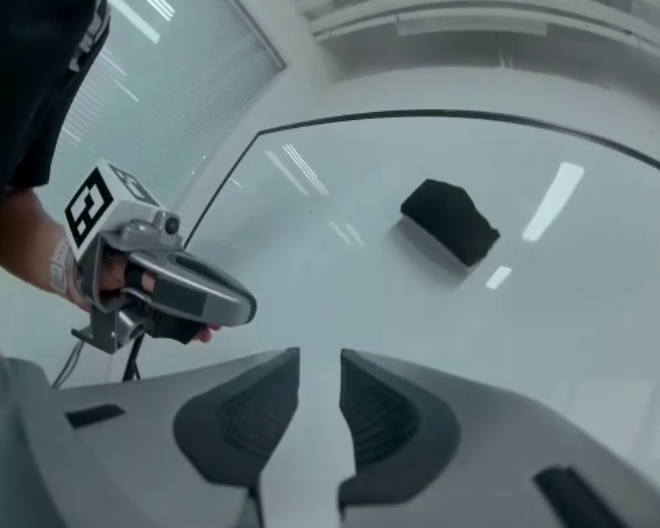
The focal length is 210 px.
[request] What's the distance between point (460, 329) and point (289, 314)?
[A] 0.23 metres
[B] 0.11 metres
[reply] A
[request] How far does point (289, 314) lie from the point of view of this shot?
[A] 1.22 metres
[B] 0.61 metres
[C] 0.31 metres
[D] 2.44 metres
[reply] C
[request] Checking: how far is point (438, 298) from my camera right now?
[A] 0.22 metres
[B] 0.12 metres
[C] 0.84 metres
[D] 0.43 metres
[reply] A
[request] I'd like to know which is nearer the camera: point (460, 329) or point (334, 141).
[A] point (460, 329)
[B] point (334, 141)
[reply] A
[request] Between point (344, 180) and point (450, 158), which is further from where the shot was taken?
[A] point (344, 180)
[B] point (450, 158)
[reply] A
